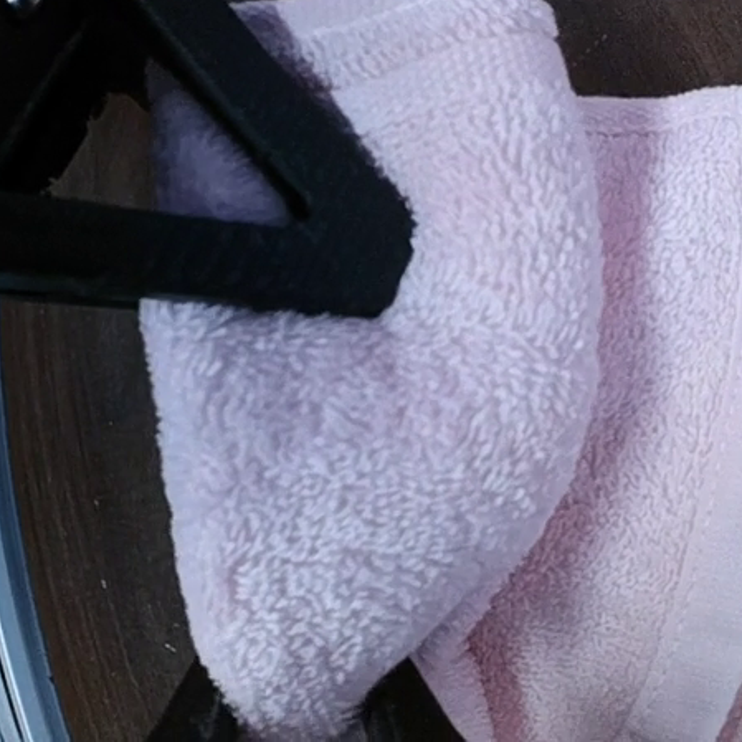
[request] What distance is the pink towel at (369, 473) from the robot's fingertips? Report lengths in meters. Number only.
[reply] 0.048
